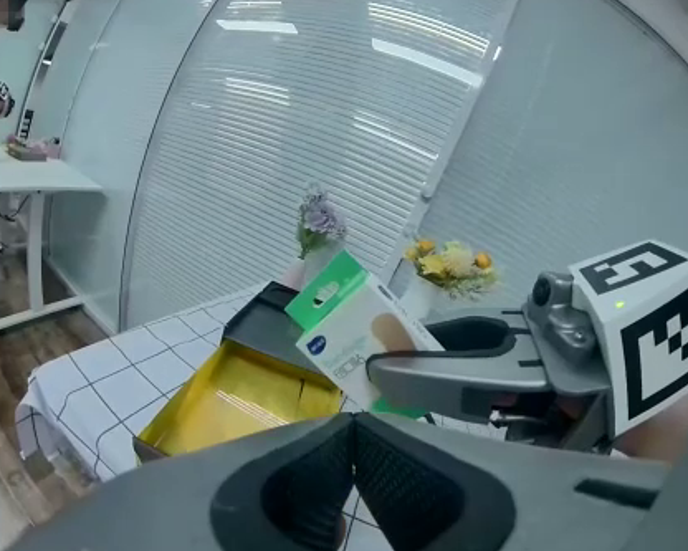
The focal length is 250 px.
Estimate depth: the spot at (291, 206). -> 30.4 in
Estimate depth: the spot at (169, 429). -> 8.6 in
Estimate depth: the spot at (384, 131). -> 26.7 in
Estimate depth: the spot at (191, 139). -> 32.3 in
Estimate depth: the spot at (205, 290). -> 35.1 in
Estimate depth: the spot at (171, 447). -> 7.9 in
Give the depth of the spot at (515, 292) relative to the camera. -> 25.6 in
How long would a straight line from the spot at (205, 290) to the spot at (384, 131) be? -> 32.7 in
